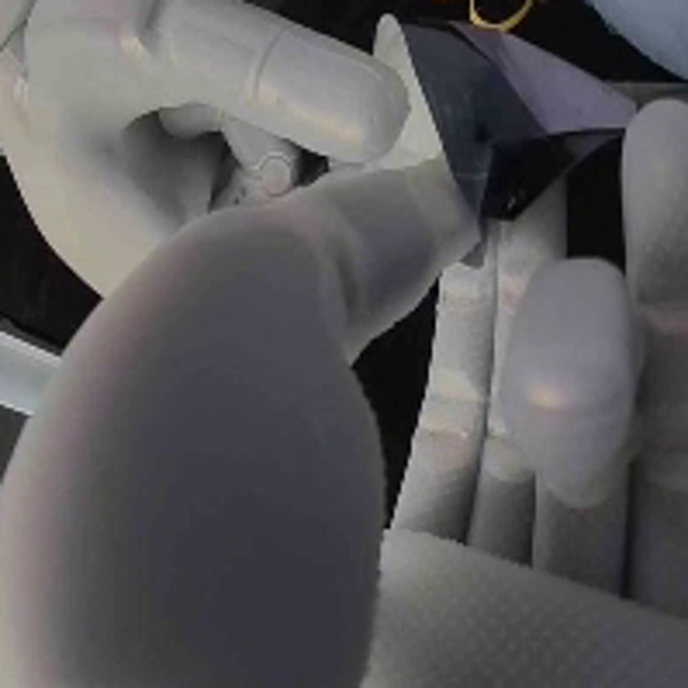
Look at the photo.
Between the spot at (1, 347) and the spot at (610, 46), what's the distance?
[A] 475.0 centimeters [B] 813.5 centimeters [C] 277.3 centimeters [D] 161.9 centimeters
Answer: D
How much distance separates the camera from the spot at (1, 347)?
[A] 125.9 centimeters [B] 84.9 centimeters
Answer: A
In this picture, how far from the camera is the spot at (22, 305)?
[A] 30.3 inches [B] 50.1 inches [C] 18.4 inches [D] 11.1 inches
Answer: B
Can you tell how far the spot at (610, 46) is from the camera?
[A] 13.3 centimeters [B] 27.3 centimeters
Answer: B
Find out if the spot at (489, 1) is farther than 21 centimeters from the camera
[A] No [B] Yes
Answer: B
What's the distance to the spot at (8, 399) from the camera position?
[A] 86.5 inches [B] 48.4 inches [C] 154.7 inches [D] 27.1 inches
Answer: B
